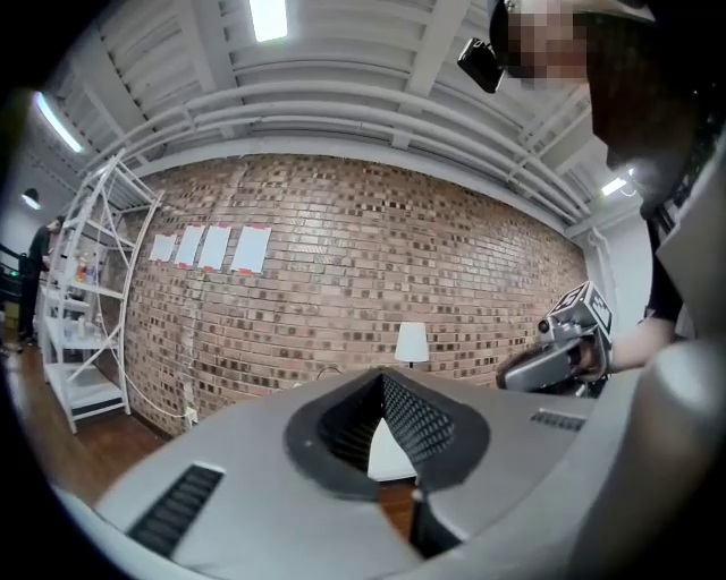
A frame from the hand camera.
(1) Quick one: depth of the spot at pixel x=264, y=150? No need to be exact.
Solution: 109cm
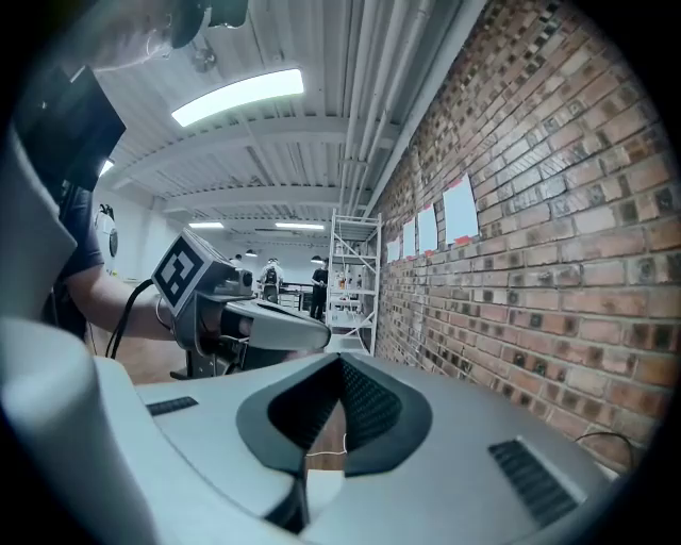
(2) Quick one: depth of the spot at pixel x=310, y=148? No need to be exact.
Solution: 200cm
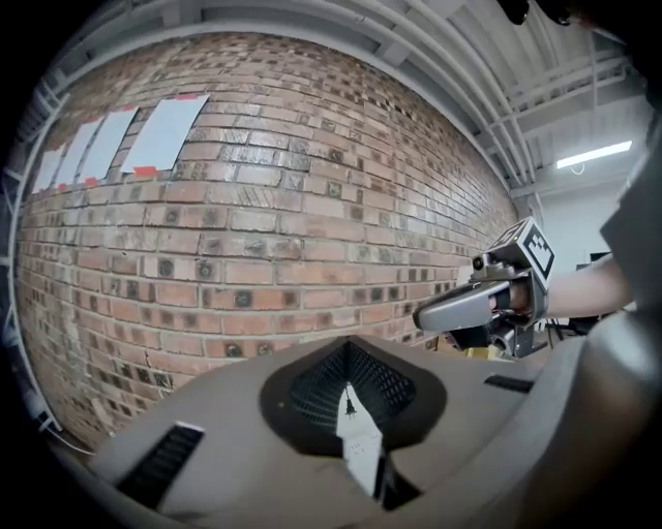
(3) Quick one: depth of the spot at pixel x=207, y=319? No need to be exact.
Solution: 28cm
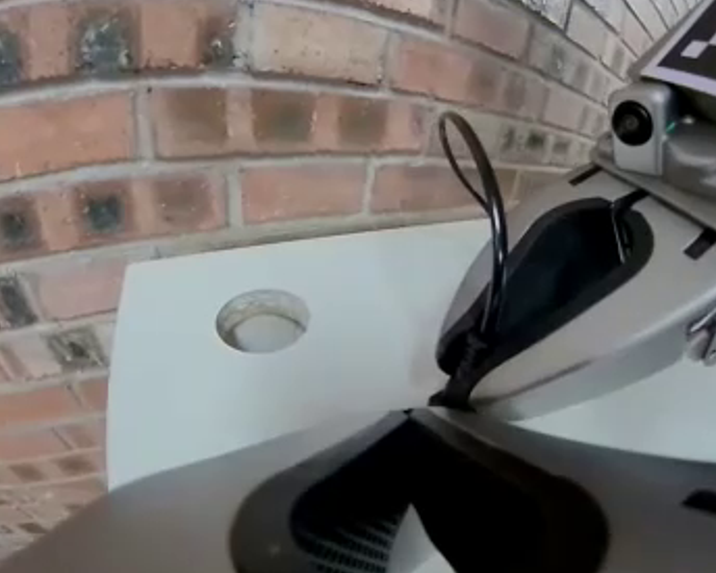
(4) Quick one: depth of the spot at pixel x=250, y=269? No need to be exact.
Solution: 24cm
